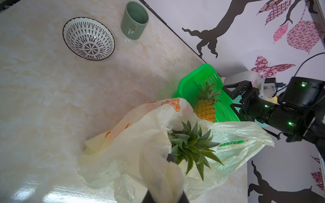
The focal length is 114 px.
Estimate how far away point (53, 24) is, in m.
0.305
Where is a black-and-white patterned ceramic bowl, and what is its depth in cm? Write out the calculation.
Pixel: (89, 38)
Edges: (76, 55), (100, 22)
Apparent size = √((100 − 76)² + (55 − 22)²) = 41 px
True size ≈ 10.7 cm
Distance = focal length × true size / apparent size = 114 × 10.7 / 41 = 29.8 cm
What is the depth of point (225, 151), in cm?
23.6
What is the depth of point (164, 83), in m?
0.468
